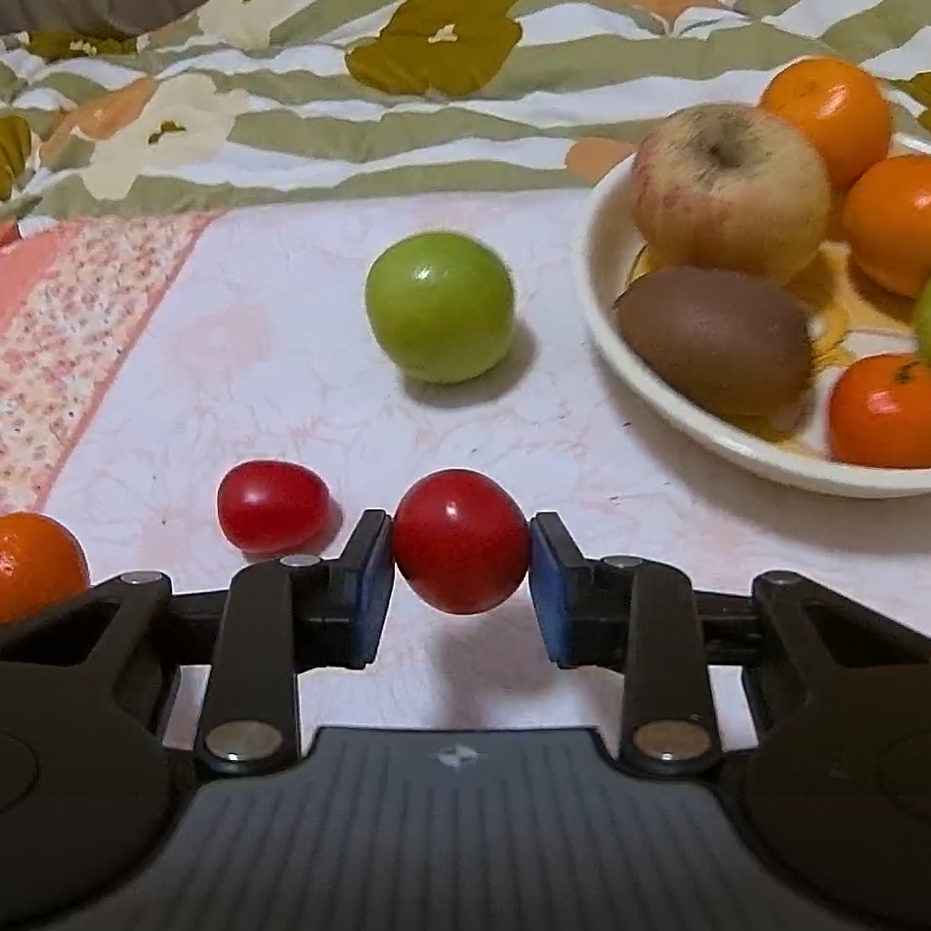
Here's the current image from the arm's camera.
To swap the green apple and the kiwi, which way should someone at the camera slide the green apple, left or right? Right
If the robot turned its wrist camera as little as possible so that the kiwi ended up dead centre, would it turn right or left? Right
Under the convention that brightness falls off with distance from the lens in a depth image, which object shows up more dimly, the green apple or the red cherry tomato at column 460, row 540? The green apple
Which side of the photo, top or bottom, should a crop start from so that the red cherry tomato at column 460, row 540 disappears before the green apple? Bottom
